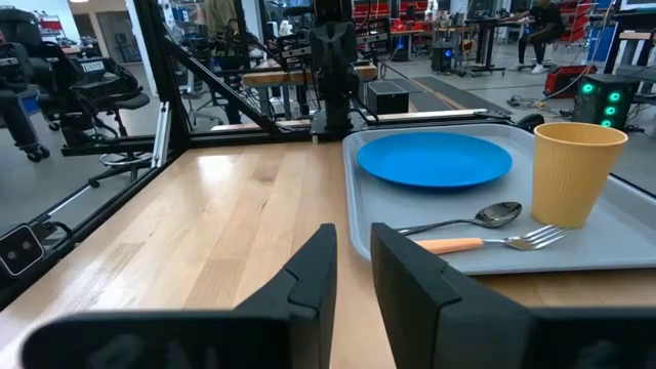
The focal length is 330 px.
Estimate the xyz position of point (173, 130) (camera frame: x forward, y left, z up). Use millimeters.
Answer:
(732, 336, 121)

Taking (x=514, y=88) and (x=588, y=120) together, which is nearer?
(x=588, y=120)

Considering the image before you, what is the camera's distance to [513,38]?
5.49 m

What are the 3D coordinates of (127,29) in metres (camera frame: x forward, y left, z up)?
(4.438, 2.668, 2.101)

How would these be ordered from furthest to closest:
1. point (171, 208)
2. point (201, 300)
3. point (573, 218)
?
point (171, 208)
point (573, 218)
point (201, 300)

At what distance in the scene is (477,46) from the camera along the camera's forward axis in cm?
521.9

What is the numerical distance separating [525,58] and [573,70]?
1574 mm

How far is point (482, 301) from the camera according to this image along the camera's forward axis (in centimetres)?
6.0

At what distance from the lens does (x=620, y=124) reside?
9.630ft

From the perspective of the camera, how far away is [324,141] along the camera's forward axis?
28.01 inches

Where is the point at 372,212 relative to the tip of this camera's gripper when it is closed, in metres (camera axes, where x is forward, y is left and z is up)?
(0.334, -0.051, -0.017)

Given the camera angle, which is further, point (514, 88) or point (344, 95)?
point (514, 88)

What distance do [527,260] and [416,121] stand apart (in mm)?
488

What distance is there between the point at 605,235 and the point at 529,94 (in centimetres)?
438.4

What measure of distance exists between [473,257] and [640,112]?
4151 millimetres

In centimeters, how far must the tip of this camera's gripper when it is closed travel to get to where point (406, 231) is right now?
29.9

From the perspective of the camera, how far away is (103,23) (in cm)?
429.3

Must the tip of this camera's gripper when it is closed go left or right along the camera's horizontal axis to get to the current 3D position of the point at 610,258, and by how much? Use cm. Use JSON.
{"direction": "right", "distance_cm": 24.9}

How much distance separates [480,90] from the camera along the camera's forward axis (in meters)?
4.32

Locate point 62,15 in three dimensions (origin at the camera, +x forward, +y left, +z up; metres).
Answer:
(4.055, 3.241, 2.083)

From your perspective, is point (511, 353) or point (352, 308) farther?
point (352, 308)

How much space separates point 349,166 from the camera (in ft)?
1.76

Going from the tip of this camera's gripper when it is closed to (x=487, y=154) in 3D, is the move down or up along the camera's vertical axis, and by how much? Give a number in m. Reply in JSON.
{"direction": "up", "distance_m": 0.071}

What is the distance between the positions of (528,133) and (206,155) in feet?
2.06

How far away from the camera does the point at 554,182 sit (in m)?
0.37

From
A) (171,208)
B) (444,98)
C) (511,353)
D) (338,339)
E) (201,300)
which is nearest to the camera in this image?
(511,353)

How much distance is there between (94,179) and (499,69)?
17.782 feet
